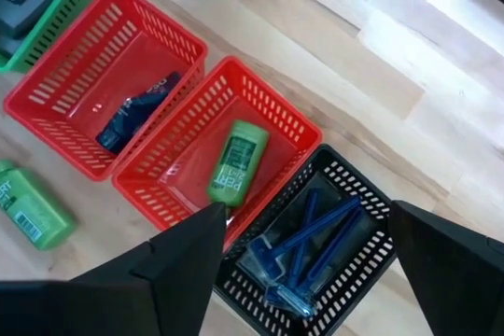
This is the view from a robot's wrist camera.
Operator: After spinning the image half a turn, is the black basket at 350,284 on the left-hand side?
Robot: yes
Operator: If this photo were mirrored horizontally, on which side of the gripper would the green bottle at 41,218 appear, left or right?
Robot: right
